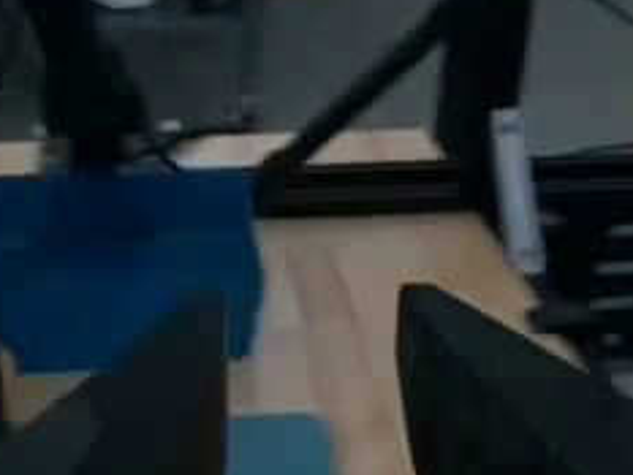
<question>Tell me the distance from the camera to point column 449, row 449.</question>
<answer>3.6 inches</answer>
<question>What's the depth to point column 547, row 93?</question>
<answer>136.9 inches</answer>
<question>If I'm looking through this camera, how far away is point column 389, row 240?</question>
<answer>32.9 inches</answer>
